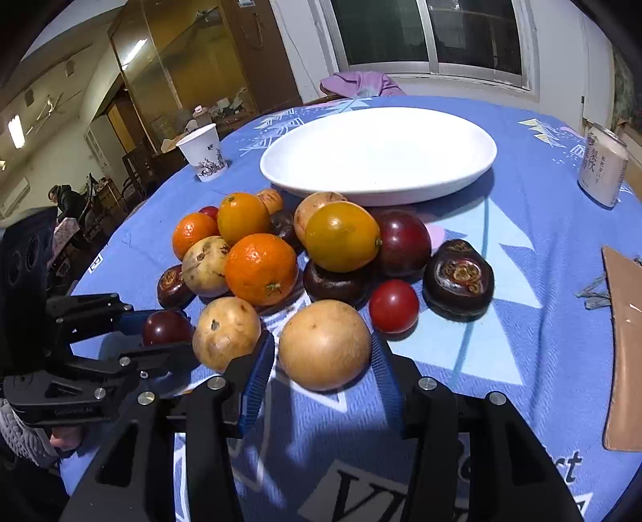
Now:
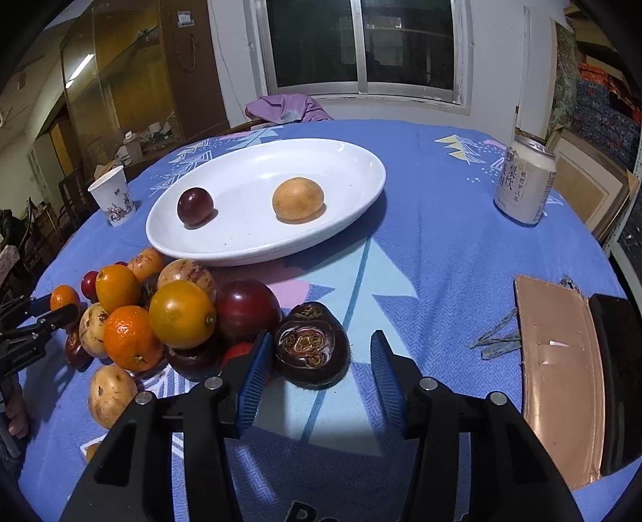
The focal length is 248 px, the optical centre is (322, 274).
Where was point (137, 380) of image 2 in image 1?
[258, 316]
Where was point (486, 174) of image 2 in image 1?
[568, 157]
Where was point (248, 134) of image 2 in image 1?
[337, 104]
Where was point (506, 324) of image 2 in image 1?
[599, 283]
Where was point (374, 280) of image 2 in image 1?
[498, 232]
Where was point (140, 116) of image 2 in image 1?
[204, 94]
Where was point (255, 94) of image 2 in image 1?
[327, 71]
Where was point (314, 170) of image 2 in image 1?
[421, 136]
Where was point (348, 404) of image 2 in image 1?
[494, 334]
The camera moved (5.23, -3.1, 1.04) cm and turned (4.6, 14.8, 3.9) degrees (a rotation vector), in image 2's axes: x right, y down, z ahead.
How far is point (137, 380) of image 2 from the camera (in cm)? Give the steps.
Same point in image 1: (258, 316)
Lens distortion: too large to triangulate
Estimated depth ≈ 12.8 cm
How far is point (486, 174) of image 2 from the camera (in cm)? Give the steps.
Same point in image 1: (568, 157)
Lens distortion: too large to triangulate
Estimated depth ≈ 28.7 cm
